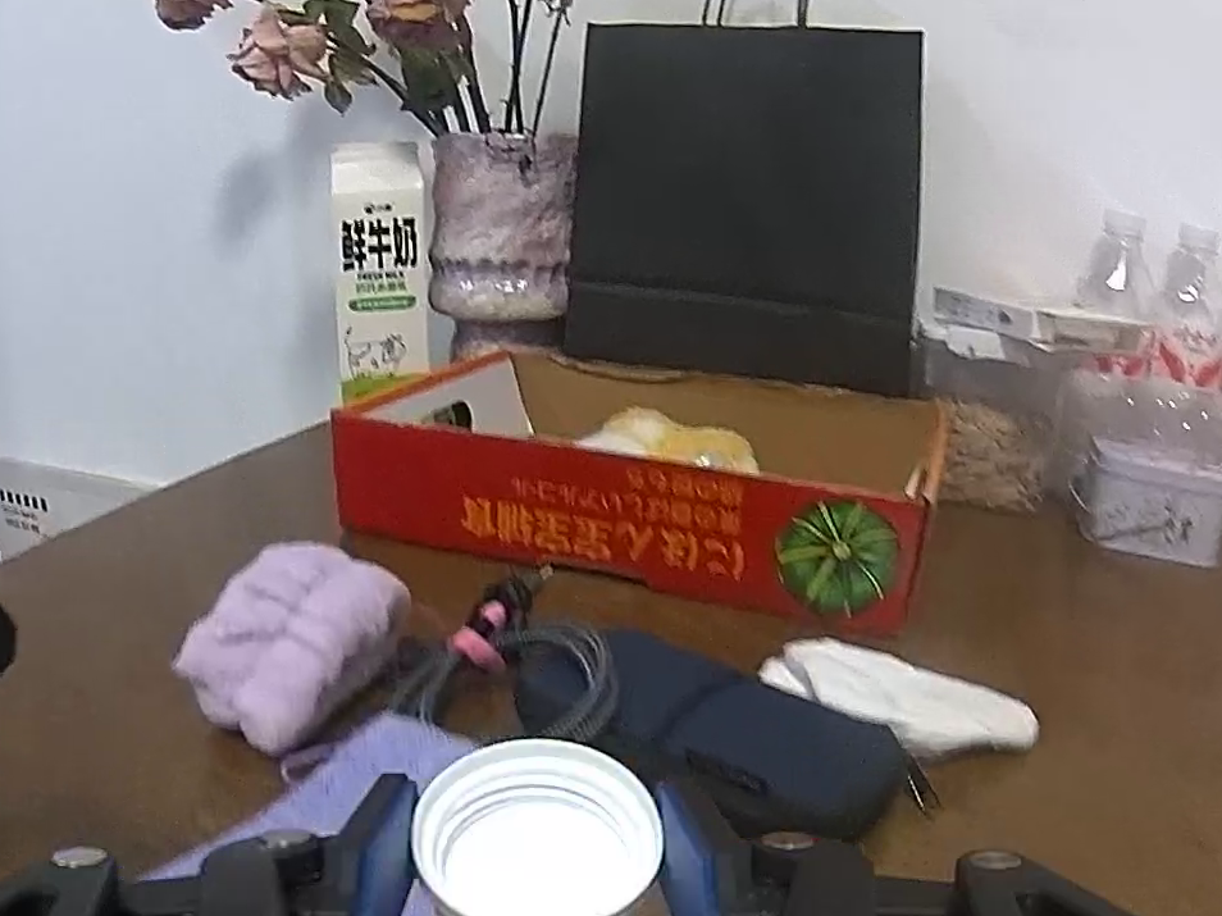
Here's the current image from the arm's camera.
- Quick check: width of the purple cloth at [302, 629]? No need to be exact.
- 88 mm
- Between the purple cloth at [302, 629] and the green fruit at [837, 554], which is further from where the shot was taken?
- The green fruit
